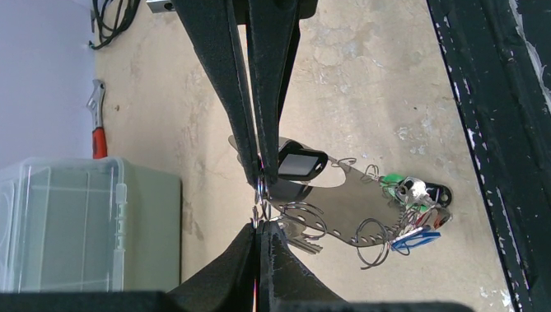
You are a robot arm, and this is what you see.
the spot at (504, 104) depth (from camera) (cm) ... 29
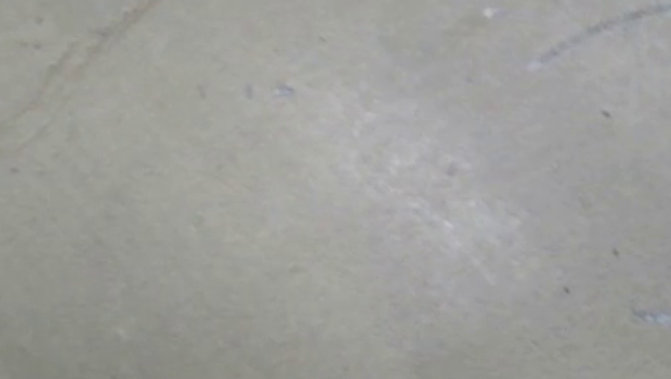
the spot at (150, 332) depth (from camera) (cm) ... 19
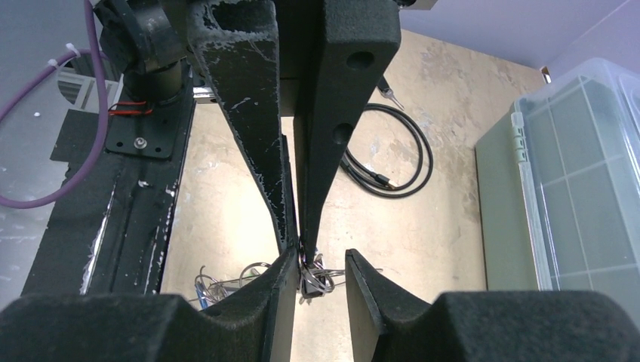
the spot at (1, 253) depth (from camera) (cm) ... 30
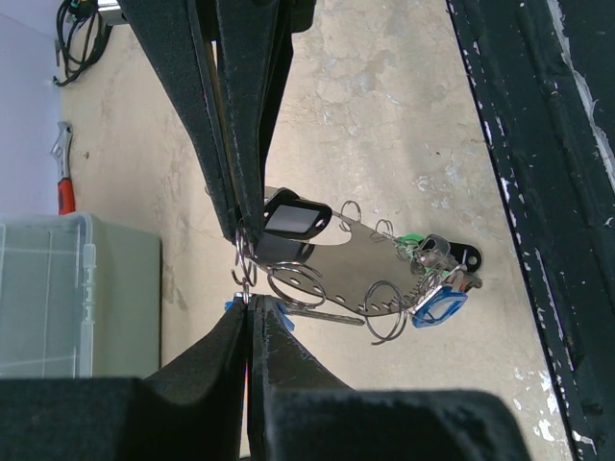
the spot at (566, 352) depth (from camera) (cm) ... 28
